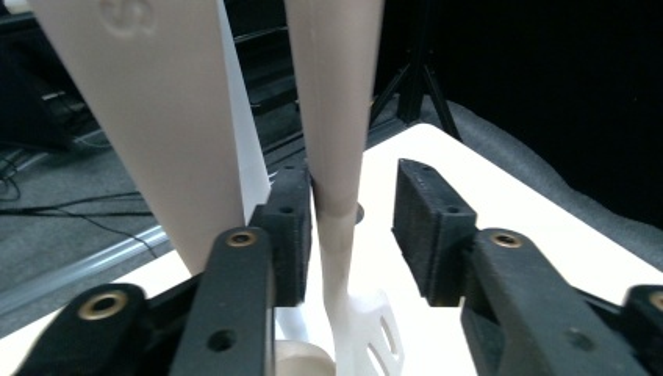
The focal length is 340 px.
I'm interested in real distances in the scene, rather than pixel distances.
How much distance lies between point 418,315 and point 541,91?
45.54 inches

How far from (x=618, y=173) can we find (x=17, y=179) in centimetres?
232.8

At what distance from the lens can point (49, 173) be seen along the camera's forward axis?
1.490 m

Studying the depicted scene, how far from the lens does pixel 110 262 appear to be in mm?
1174

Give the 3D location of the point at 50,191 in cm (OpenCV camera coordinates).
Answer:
(-117.6, 1.4, 141.2)

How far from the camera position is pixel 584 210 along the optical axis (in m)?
1.192

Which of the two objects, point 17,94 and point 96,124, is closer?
point 17,94

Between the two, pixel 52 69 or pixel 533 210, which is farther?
pixel 52 69

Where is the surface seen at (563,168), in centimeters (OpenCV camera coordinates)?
(87.1, -7.5, 126.3)

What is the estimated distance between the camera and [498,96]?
137.4 cm

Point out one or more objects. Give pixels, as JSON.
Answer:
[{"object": "spatula handle", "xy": [333, 94]}]

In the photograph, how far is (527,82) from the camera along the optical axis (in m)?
1.232

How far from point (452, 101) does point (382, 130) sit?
0.358 m

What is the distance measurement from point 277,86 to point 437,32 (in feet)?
2.407

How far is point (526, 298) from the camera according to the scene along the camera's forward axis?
0.190 feet

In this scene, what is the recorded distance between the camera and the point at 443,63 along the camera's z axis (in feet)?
5.035

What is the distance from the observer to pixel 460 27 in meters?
1.361

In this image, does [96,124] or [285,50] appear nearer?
[285,50]
